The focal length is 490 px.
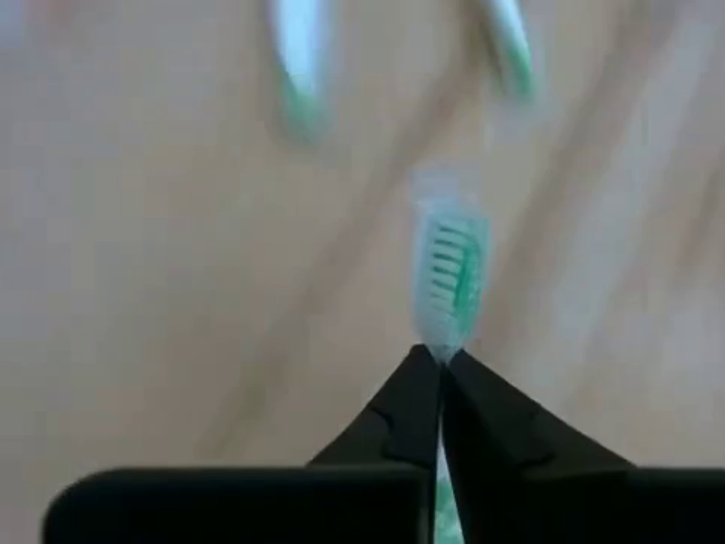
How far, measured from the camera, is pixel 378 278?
0.473 ft

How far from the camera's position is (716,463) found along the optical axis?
0.609ft

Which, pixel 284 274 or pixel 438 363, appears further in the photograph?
pixel 284 274

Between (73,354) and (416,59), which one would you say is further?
(416,59)

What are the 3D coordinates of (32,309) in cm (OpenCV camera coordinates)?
(-7.5, 0.8, 11.5)

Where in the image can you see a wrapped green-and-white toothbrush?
(449, 272)

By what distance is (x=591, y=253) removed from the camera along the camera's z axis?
0.175m

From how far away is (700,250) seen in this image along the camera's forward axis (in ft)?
0.643

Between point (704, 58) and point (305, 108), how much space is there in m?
0.190

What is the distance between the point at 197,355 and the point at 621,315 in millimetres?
147

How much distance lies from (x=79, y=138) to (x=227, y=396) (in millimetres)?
73

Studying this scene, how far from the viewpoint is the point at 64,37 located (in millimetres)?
124

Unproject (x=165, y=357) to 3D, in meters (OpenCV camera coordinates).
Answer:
(-0.048, 0.021, 0.123)

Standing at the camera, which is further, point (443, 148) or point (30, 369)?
point (443, 148)

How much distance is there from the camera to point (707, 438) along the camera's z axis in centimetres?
18.5

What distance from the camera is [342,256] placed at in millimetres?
141

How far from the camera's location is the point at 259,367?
0.130 m

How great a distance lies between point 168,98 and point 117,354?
2.61 inches
